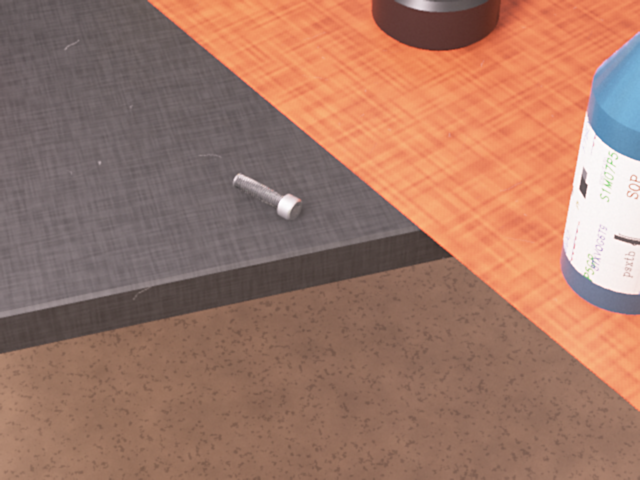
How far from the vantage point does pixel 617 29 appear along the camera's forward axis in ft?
2.76

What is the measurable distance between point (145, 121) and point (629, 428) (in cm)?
97.2

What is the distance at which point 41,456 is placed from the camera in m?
1.56

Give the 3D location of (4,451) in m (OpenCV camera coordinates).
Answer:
(-0.354, 0.237, 1.563)

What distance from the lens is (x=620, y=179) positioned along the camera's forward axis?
0.62m

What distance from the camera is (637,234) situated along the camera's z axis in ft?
2.10

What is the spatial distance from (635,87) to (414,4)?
232mm

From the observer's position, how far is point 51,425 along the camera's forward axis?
158.9 centimetres

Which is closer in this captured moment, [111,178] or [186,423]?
[111,178]

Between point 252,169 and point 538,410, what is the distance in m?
0.94

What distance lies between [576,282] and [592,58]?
0.19 meters

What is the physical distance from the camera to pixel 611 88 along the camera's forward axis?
60.8 centimetres

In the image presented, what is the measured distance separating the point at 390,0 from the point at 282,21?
0.07 m

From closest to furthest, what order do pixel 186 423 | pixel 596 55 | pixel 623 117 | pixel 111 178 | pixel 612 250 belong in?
pixel 623 117 → pixel 612 250 → pixel 111 178 → pixel 596 55 → pixel 186 423

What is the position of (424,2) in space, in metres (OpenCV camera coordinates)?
(0.060, -0.137, 0.802)

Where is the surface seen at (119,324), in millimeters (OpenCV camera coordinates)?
(-101, 43, 703)

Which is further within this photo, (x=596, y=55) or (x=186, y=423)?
(x=186, y=423)

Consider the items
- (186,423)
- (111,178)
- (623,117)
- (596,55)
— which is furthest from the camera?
(186,423)

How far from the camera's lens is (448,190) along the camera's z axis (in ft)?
2.42

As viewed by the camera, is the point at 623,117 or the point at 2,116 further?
the point at 2,116

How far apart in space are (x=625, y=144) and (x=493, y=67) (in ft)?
0.71

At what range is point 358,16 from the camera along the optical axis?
0.85 meters

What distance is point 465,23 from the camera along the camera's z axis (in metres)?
0.81
